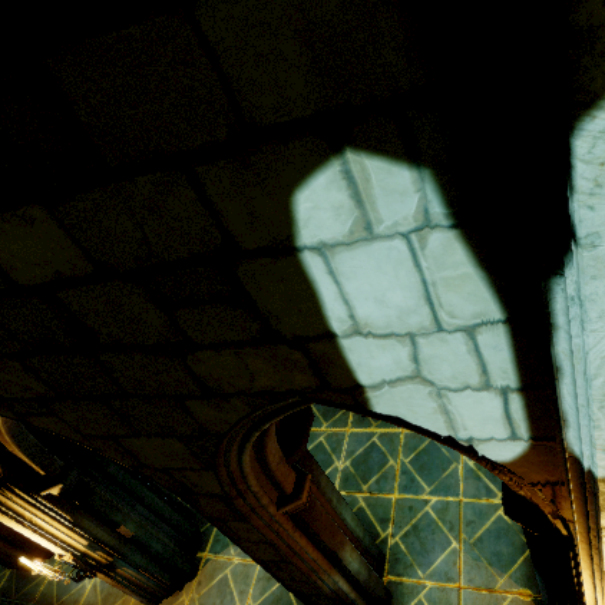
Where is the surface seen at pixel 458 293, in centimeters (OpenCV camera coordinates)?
(61, -4, 173)

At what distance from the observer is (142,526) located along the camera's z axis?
6.68m

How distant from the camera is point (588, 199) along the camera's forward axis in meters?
1.16

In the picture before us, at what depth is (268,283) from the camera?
1991mm

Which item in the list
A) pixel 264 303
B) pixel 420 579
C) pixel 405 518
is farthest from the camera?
pixel 405 518

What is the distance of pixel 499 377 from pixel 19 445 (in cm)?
505

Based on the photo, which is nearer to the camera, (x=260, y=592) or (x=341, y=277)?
(x=341, y=277)

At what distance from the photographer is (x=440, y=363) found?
2067 mm

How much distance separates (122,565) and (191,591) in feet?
3.95

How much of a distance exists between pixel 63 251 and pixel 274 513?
2.99 m

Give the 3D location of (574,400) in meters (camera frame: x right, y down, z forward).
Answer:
(1.17, 0.42, 1.93)

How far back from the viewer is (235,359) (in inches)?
98.1

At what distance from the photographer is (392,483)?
7.12 meters

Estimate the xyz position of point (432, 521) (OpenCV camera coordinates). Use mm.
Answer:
(1807, 2929, 6527)

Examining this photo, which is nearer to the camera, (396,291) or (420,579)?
(396,291)

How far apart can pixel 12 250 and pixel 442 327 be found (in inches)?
79.7

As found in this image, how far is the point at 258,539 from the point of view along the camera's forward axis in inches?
181

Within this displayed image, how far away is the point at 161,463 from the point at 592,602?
3.41m

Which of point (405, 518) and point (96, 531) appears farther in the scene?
point (405, 518)

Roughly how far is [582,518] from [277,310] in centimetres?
218

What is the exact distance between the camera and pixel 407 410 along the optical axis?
242 cm

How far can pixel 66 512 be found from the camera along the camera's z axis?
5919 millimetres

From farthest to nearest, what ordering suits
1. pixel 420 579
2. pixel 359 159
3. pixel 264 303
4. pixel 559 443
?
pixel 420 579, pixel 559 443, pixel 264 303, pixel 359 159
